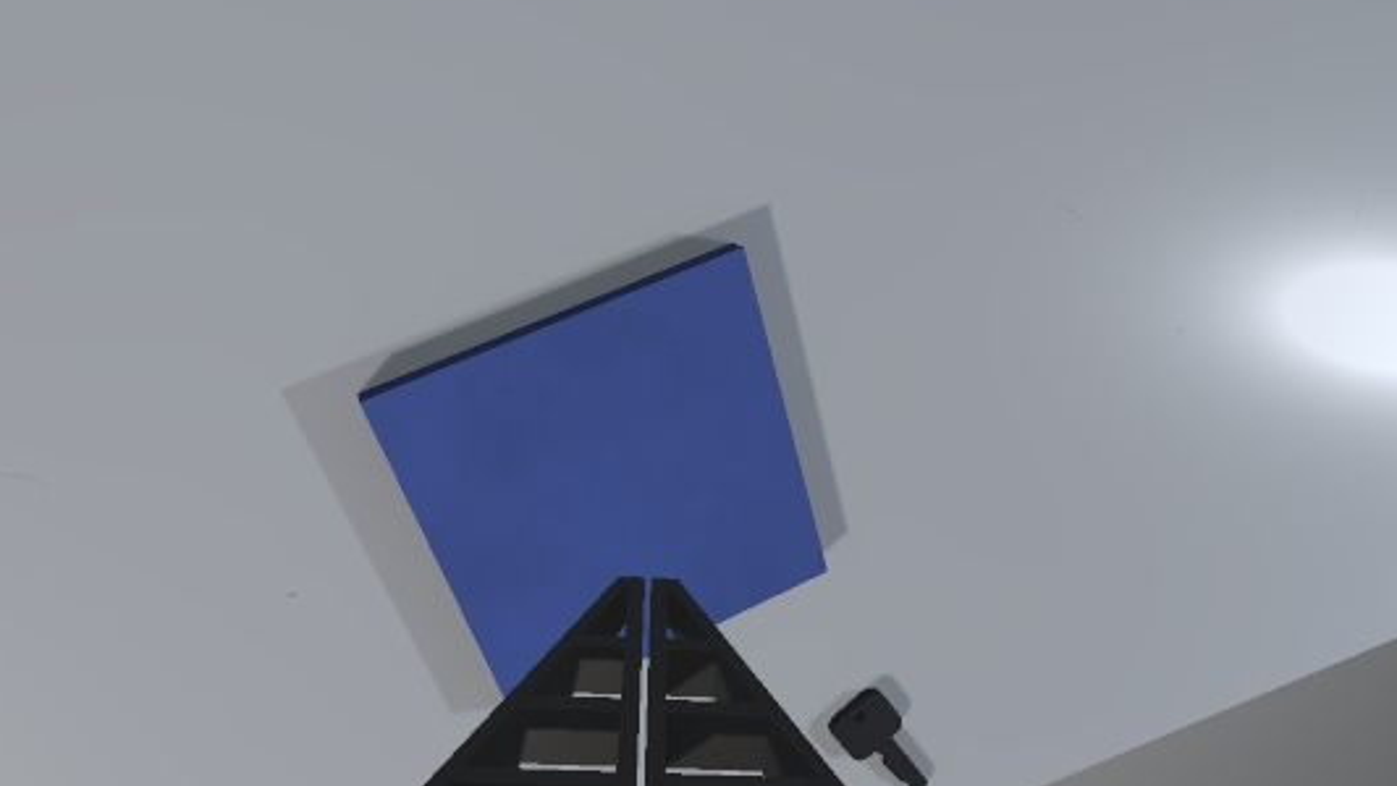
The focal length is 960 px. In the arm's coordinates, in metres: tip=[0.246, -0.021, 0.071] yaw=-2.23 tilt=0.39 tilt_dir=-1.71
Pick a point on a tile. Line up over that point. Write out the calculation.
Tile: pixel (606, 459)
Where the gripper would land: (533, 434)
Offset right in the image ≈ 0.017 m
Offset up in the image ≈ -0.007 m
Image right, in the arm's axes = (cos(yaw), sin(yaw)) = (cos(-2.23), sin(-2.23)) = (-0.612, -0.790)
Image up, in the arm's axes = (-sin(yaw), cos(yaw)) = (0.790, -0.612)
Move = offset right × image right + offset up × image up = 0.017 × (-0.612, -0.790) + (-0.007) × (0.790, -0.612) = (-0.016, -0.009) m
New position = tip + move = (0.246, -0.021) + (-0.016, -0.009) = (0.230, -0.030) m
Length of the move = √((-0.016)² + (-0.009)²) = 0.018 m
Already lined up (within 0.02 m)? 0.018 < 0.02, so yes
